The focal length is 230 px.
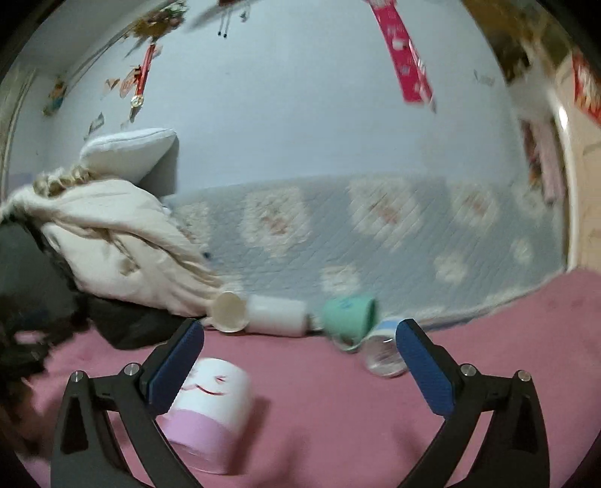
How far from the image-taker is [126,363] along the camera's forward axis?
0.265 metres

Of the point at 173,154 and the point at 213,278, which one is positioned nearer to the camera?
the point at 213,278

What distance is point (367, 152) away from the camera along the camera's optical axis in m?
0.630

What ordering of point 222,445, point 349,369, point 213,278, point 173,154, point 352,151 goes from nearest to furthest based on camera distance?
point 222,445 < point 349,369 < point 213,278 < point 352,151 < point 173,154

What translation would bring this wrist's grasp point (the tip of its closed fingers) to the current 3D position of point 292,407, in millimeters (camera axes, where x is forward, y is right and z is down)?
(109, -10, 153)

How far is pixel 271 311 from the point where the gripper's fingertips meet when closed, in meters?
0.304

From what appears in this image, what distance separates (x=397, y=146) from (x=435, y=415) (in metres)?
0.683

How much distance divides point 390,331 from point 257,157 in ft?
2.047

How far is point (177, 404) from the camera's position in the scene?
0.150 m

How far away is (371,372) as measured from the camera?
12.37 inches

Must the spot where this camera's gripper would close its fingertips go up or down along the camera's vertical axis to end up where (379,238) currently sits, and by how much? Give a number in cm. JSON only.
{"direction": "up", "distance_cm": 7.2}

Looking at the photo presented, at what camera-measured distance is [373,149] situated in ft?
2.051

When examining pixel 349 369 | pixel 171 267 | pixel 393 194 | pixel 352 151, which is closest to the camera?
pixel 349 369

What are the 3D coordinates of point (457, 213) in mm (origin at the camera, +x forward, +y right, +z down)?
(513, 425, -108)

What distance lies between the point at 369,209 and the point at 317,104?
1.285 ft

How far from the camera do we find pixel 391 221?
54.4cm

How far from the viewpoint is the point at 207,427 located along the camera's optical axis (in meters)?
0.133

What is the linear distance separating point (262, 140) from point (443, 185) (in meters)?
0.563

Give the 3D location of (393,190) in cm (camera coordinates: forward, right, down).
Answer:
(55.1, 24.1, -16.2)

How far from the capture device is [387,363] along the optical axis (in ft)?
1.001

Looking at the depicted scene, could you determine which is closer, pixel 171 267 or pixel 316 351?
pixel 316 351

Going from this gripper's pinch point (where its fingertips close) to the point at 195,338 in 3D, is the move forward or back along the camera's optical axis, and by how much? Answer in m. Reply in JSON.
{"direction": "back", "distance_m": 0.032}

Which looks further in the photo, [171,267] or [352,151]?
[352,151]

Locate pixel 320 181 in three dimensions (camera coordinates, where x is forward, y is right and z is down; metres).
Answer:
(0.590, 0.054, -0.189)

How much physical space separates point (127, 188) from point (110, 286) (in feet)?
0.900

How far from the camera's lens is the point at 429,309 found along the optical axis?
0.459 m

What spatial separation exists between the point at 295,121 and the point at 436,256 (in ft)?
1.880
